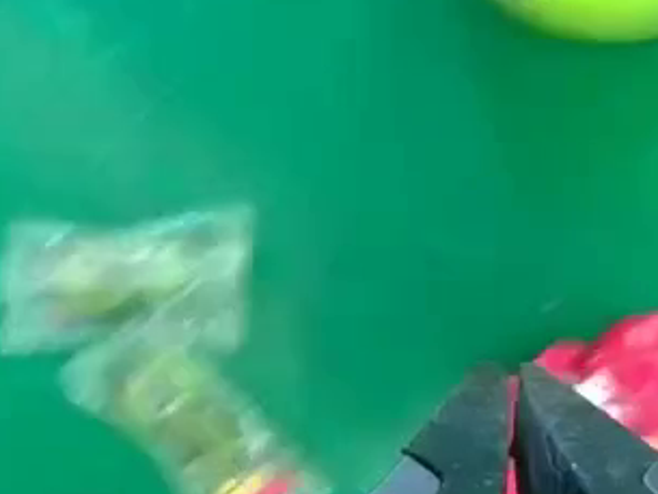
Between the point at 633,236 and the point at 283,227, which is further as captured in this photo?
the point at 283,227

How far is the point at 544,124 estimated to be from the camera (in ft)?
0.64

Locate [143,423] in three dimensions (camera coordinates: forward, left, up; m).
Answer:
(0.217, 0.053, -0.052)

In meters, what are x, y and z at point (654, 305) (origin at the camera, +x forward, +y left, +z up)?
(0.185, -0.091, -0.016)

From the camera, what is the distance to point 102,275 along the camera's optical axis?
0.22 meters

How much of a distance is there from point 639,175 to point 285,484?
0.442 feet

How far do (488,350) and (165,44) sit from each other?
133 mm

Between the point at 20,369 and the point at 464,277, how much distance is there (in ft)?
0.45

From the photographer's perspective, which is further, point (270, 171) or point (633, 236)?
point (270, 171)

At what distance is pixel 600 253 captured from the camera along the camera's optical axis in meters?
0.19

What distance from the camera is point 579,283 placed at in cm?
19.0

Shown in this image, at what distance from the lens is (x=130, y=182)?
0.23m

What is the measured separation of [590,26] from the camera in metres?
0.18

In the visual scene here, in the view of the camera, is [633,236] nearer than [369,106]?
Yes

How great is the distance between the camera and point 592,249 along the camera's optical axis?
19.0cm

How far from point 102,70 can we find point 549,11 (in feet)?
0.44

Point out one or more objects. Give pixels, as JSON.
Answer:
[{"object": "red crinkly wrapped sweet", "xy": [652, 419]}]

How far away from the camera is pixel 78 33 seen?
0.761 feet
